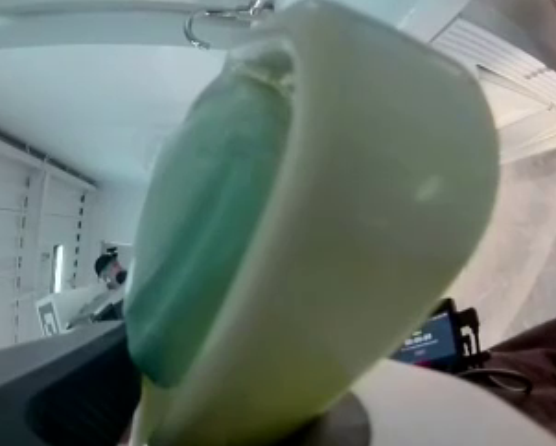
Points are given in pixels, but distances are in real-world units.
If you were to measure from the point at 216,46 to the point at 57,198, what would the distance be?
3.554m

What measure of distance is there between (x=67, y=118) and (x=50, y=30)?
94.1 centimetres

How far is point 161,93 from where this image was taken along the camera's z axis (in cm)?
123.8

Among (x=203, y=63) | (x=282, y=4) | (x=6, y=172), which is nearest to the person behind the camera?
(x=282, y=4)

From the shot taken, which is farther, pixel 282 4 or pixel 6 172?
pixel 6 172

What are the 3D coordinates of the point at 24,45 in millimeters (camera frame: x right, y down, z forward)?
(-976, -737, 663)

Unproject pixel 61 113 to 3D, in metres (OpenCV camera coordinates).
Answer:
(-1.387, -0.727, 1.352)

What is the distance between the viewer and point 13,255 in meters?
2.165

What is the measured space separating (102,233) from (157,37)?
4486 mm

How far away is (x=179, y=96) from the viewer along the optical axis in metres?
1.302

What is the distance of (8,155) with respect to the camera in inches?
65.57

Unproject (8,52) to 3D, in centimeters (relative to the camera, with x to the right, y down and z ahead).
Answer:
(-109.9, -74.1, 66.5)

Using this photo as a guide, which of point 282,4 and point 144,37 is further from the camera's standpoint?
point 144,37

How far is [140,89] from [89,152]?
1.673 meters

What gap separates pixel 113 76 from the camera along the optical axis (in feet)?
3.370

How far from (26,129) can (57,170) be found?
50.32 inches

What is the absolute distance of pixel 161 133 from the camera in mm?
1846

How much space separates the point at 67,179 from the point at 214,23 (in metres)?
3.436

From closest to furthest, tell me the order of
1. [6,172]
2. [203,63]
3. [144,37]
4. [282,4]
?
[282,4], [144,37], [203,63], [6,172]

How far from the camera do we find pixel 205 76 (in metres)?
1.115

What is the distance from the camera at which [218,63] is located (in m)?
1.027

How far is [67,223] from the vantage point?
11.445 ft
